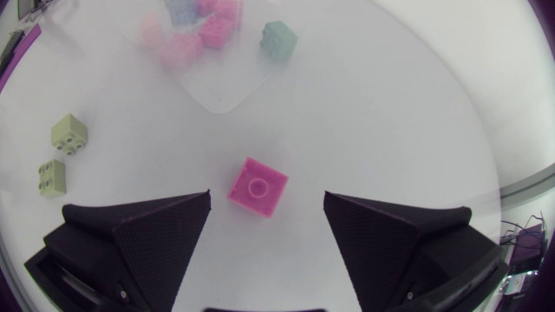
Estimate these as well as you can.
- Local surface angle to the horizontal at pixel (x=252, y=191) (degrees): 7°
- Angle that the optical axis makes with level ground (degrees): 69°
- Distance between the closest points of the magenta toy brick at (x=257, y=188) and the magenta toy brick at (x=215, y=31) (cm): 12 centimeters
